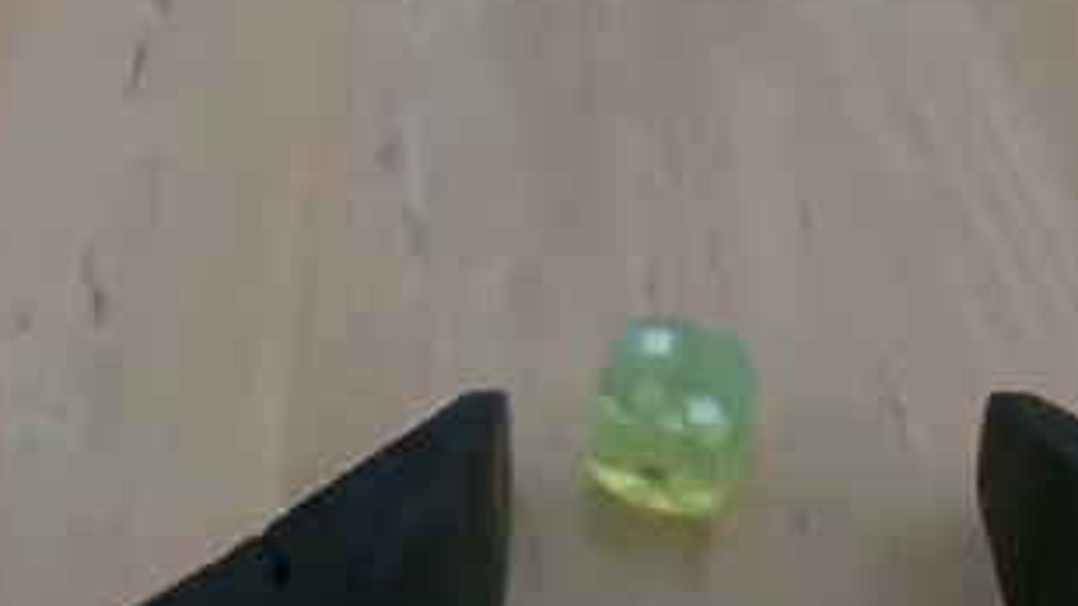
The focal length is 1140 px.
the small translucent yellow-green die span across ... 14 mm
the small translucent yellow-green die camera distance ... 104 mm
